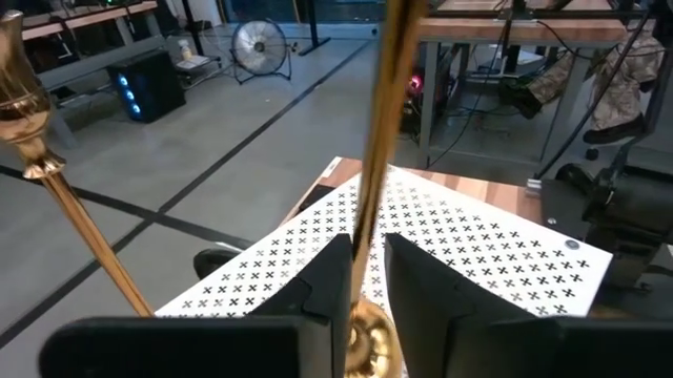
Seen from the wrist camera, the tall brass candle stick holder at (24, 96) is offset from the fingertips by 10.4 cm to the left.
In the wrist camera image, pointing straight at the tall brass candle stick holder at (24, 96) requires the gripper to move up.
